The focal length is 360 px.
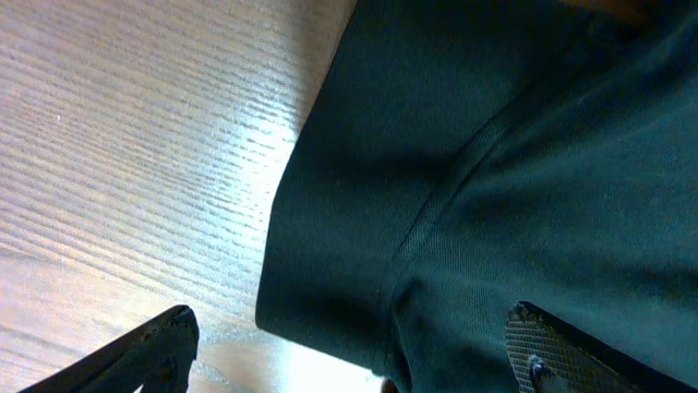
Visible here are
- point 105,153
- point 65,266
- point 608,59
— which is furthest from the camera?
point 65,266

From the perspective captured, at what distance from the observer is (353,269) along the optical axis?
0.174 metres

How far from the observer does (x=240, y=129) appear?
146 millimetres

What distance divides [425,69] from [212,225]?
11.7 cm

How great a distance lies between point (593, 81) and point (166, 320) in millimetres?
159

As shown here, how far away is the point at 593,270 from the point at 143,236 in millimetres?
215

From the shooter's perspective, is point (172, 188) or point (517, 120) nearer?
point (517, 120)

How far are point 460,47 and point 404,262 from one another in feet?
0.318

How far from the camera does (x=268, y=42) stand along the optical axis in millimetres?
130

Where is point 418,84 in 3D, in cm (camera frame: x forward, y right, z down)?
(13.5, 2.5, -4.3)

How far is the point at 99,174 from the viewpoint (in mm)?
158

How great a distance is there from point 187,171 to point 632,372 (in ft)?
0.523

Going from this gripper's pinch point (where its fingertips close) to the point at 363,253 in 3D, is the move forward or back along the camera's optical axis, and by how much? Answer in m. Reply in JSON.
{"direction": "forward", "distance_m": 0.075}

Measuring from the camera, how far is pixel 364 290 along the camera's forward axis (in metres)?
0.180

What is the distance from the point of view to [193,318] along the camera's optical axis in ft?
0.308

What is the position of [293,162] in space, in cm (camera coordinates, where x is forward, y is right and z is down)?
(15.1, -2.5, -1.5)

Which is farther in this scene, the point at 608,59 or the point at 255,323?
the point at 255,323

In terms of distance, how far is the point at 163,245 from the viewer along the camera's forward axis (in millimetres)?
173

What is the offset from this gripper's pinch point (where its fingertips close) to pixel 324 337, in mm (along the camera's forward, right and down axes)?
(99, -14, 43)

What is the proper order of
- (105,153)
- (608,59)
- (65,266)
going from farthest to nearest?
(65,266), (105,153), (608,59)

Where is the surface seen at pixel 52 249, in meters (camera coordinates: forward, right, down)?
(0.178, -0.152, 0.026)

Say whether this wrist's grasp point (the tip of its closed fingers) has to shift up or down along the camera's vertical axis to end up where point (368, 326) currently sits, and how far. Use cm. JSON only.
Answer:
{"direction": "down", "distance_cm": 3.6}

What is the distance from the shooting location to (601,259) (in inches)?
6.33

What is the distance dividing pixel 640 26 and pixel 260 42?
5.33 inches

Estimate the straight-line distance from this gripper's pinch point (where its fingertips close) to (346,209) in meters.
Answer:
0.071

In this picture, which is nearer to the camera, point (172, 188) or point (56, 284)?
point (172, 188)

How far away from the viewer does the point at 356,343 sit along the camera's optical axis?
195 millimetres
